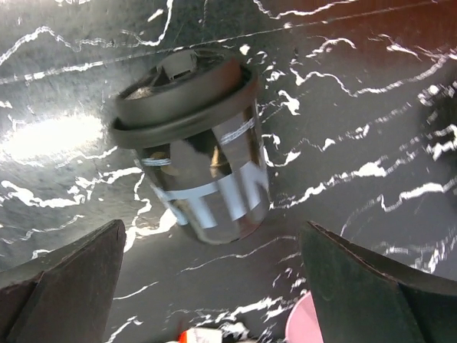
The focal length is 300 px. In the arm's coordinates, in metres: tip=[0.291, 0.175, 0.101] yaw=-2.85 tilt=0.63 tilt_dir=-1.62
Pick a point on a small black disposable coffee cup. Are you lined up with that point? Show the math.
Small black disposable coffee cup: at (190, 124)
Where the gripper would land if lowered vertically: (185, 180)
Error right in the picture ≈ -0.007 m
Error up in the picture ≈ 0.049 m
Picture right, in the arm's axes = (cos(yaw), sin(yaw)) = (cos(-2.85), sin(-2.85)) = (-0.958, -0.287)
Picture up, in the arm's axes = (-sin(yaw), cos(yaw)) = (0.287, -0.958)
Move = error right * picture right + error up * picture up = -0.007 * (-0.958, -0.287) + 0.049 * (0.287, -0.958) = (0.021, -0.045) m
Target = tip + move = (0.291, 0.175) + (0.021, -0.045) = (0.312, 0.130) m
Length of the move = sqrt(0.021^2 + (-0.045)^2) = 0.050 m
Lined up (within 0.02 m)? 0.050 >= 0.02, so no
